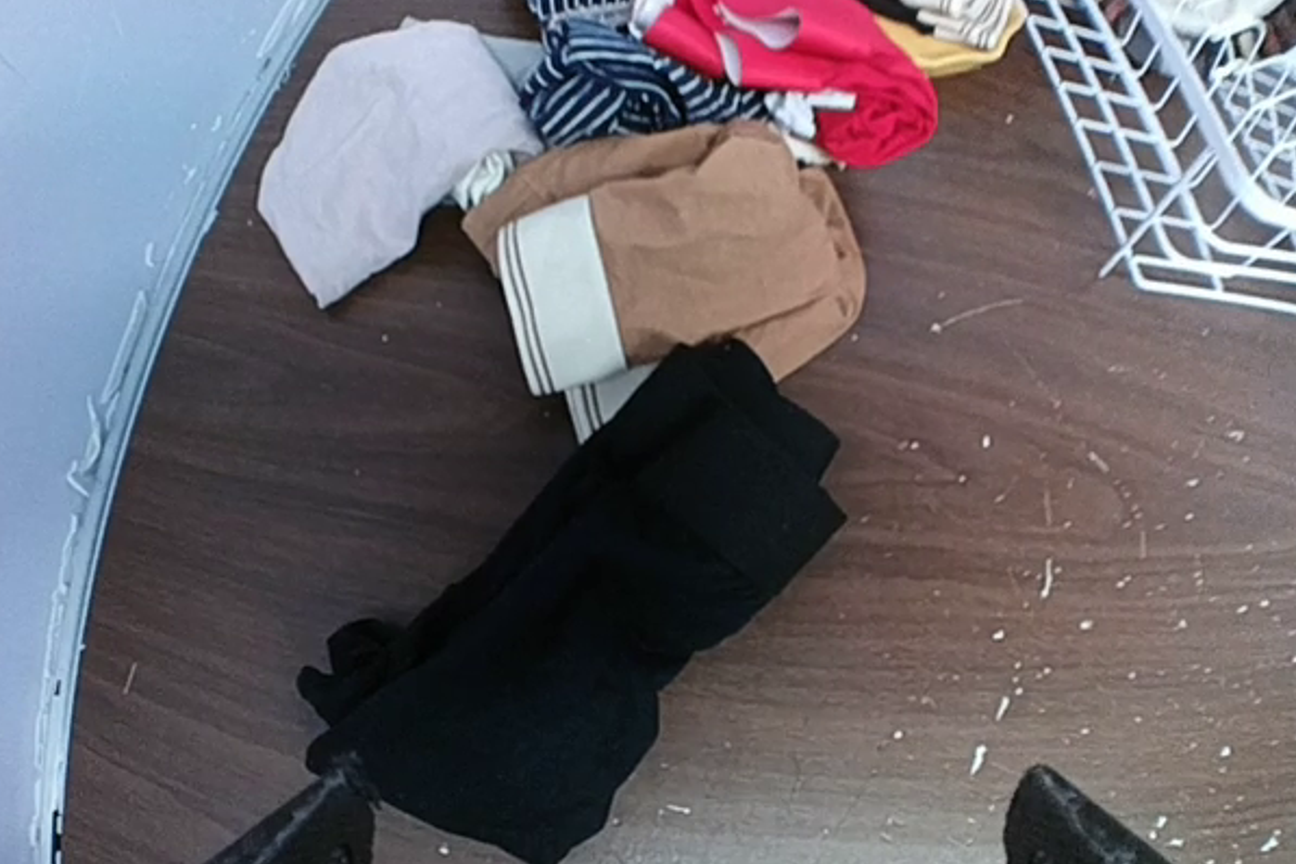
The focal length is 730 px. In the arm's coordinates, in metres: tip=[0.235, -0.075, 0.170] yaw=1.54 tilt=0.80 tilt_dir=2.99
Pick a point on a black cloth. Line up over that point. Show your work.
Black cloth: pixel (498, 717)
Going straight down, the gripper lands at: (638, 755)
Gap right in the image ≈ -0.043 m
Gap up in the image ≈ 0.011 m
Image right, in the arm's axes = (cos(yaw), sin(yaw)) = (cos(1.54), sin(1.54)) = (0.031, 1.000)
Image up, in the arm's axes = (-sin(yaw), cos(yaw)) = (-1.000, 0.031)
Move = gap right × image right + gap up × image up = -0.043 × (0.031, 1.000) + 0.011 × (-1.000, 0.031) = (-0.012, -0.043) m
New position = tip + move = (0.235, -0.075) + (-0.012, -0.043) = (0.223, -0.118) m
Length of the move = √((-0.012)² + (-0.043)²) = 0.045 m
Lined up before the move (within 0.02 m)? 0.045 ≥ 0.02, so no
